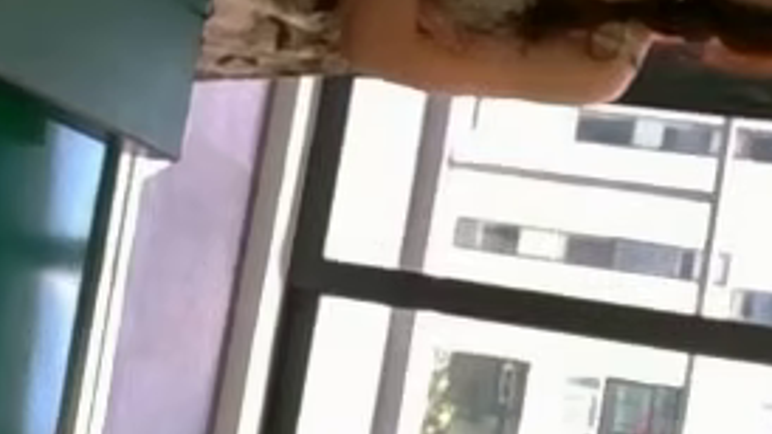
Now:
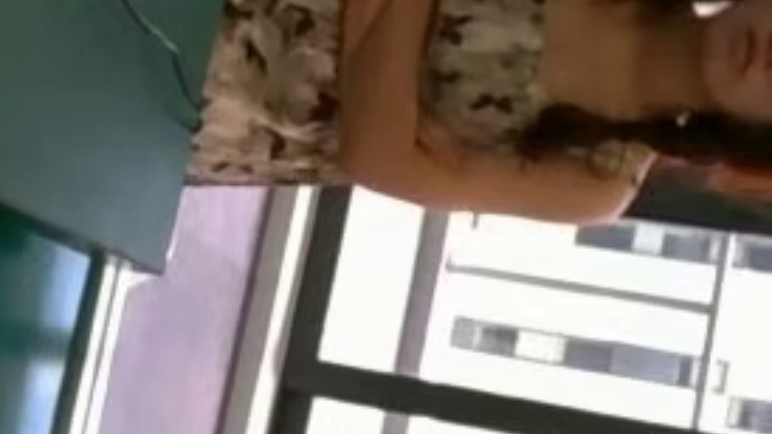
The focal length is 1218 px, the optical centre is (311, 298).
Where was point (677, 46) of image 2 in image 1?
out of view
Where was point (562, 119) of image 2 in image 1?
[560, 2]
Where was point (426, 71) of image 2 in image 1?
out of view
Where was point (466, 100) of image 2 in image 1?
out of view
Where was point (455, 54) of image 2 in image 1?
out of view
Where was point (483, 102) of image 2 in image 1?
out of view
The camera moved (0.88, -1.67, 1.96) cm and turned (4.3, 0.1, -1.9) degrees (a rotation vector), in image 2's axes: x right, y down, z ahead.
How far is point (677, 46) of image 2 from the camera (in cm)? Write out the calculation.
In image 1: out of view, so can't triangulate
Estimated depth ≈ 107.5 cm
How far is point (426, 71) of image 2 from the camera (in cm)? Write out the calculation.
In image 1: out of view, so can't triangulate
Estimated depth ≈ 114.3 cm
